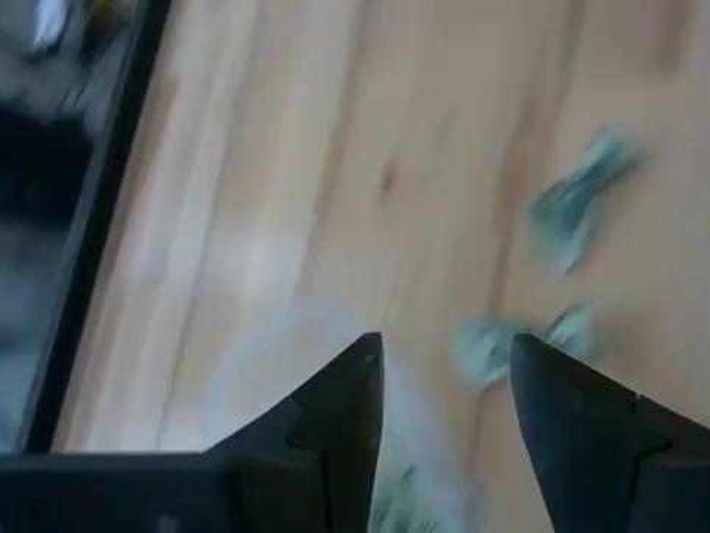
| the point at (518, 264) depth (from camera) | 0.19 m. |
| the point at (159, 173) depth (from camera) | 0.38 m. |
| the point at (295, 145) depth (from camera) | 0.30 m. |
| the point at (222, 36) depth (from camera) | 0.37 m. |
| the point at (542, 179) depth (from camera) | 0.20 m. |
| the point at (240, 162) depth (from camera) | 0.33 m. |
